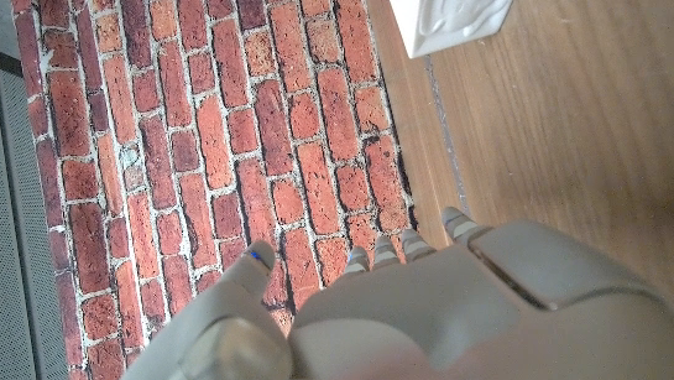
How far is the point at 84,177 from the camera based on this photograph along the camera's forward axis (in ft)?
2.120

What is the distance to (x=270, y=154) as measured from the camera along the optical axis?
582 mm

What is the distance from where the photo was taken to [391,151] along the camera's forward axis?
1.818ft

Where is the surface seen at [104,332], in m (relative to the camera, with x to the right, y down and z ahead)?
(-0.513, 0.289, 0.614)

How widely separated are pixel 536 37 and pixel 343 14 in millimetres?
529

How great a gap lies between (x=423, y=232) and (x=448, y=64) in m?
0.317

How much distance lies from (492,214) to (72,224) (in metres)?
0.823

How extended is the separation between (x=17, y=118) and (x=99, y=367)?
3.459 feet

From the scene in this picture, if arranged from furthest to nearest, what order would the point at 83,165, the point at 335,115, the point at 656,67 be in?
the point at 83,165 → the point at 335,115 → the point at 656,67

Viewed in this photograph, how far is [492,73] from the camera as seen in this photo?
0.177 metres

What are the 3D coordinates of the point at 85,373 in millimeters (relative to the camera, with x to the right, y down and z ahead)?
(-540, 363, 598)

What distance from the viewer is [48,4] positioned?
67.6cm

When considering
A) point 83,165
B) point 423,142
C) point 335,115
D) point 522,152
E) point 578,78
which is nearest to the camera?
point 578,78

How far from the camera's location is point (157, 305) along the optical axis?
60.2 centimetres

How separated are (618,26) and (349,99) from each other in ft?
1.620

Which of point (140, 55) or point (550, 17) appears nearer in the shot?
point (550, 17)

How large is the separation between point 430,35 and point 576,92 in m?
0.073

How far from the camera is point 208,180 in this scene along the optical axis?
598 mm

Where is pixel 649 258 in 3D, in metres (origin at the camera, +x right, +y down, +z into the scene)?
(0.118, 0.024, 0.100)

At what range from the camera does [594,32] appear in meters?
0.104

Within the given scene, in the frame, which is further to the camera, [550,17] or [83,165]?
[83,165]

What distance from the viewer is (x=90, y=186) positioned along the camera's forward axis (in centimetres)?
64.7

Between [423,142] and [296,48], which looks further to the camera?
[296,48]
